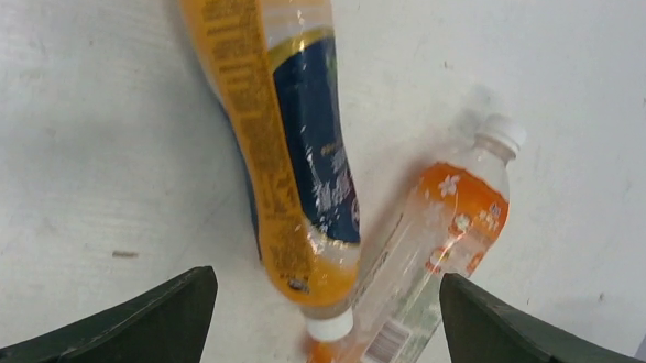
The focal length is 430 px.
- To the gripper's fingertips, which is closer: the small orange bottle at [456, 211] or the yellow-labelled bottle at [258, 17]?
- The yellow-labelled bottle.
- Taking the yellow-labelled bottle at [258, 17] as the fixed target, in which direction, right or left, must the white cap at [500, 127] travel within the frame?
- Left.
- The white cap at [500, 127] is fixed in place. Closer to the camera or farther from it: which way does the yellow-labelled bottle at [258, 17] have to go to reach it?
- Farther.
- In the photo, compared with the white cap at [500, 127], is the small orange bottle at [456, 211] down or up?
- Down.
